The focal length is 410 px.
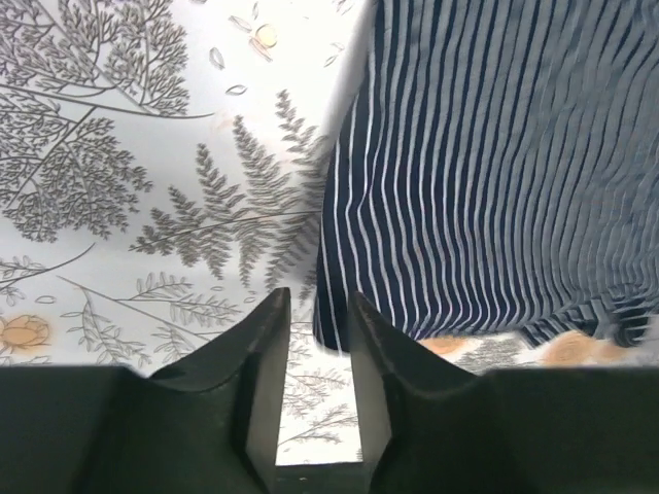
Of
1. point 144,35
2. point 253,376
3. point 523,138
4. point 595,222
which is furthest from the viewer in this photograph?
point 595,222

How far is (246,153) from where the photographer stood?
0.527 ft

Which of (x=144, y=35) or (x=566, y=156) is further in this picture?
(x=566, y=156)

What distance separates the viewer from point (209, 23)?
136 mm

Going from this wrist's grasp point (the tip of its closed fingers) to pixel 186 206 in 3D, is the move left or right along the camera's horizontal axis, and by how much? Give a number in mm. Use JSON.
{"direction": "left", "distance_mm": 54}

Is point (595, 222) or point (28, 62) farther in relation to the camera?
point (595, 222)

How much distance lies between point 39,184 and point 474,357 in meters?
0.246

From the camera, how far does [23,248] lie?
6.25 inches

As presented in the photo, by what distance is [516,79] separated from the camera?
0.556 feet

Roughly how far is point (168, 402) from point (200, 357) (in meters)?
0.044

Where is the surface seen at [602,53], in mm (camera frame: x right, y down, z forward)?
(122, -86, 174)

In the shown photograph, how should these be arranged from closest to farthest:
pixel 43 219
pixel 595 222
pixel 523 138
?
pixel 43 219, pixel 523 138, pixel 595 222

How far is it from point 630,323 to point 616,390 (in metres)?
0.280

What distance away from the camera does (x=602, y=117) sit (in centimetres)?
18.8

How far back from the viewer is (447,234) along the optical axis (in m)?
0.199

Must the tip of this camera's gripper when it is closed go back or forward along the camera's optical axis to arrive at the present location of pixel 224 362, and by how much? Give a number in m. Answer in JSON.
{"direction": "back", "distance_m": 0.068}

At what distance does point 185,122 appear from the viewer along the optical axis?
15.0 centimetres

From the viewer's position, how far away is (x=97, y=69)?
0.135m

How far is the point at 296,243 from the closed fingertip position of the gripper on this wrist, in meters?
0.043

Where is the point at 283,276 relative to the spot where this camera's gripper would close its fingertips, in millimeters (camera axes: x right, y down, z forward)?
(-17, -6, 43)

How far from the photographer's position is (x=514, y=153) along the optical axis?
0.186 meters

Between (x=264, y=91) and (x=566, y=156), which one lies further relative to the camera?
(x=566, y=156)

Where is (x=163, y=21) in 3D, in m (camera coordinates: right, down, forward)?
(-0.053, -0.077, 0.133)

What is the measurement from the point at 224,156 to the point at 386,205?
73mm

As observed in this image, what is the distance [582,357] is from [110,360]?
0.987 ft

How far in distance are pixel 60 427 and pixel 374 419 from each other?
5.6 cm

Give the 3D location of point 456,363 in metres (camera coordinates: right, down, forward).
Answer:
(0.085, 0.071, 0.254)
